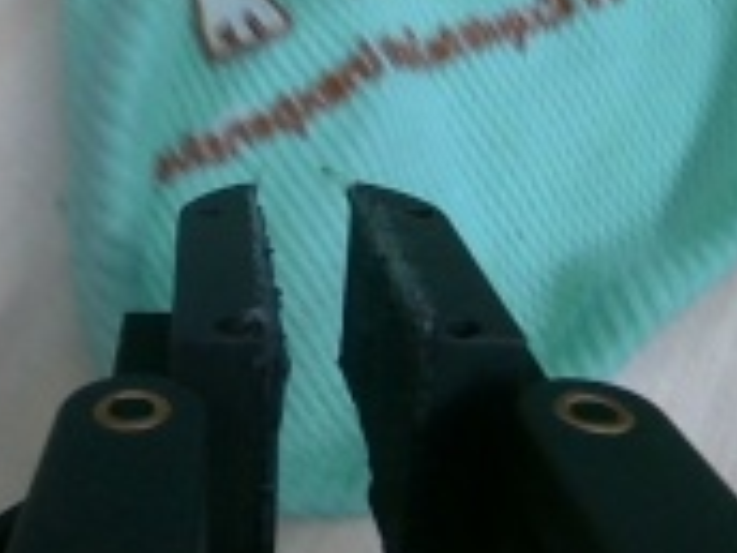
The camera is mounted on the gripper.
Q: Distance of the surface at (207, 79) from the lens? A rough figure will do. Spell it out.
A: One hundred forty millimetres.
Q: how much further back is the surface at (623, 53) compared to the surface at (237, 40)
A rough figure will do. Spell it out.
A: Twenty-six millimetres.
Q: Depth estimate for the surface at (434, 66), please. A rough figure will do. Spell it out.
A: One hundred fifty-five millimetres.
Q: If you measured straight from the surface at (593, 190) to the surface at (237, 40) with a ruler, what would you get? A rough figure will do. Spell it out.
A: Sixty-six millimetres.
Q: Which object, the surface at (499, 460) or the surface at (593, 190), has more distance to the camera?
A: The surface at (593, 190).
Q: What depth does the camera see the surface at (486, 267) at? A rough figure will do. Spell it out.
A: One hundred fifty-one millimetres.
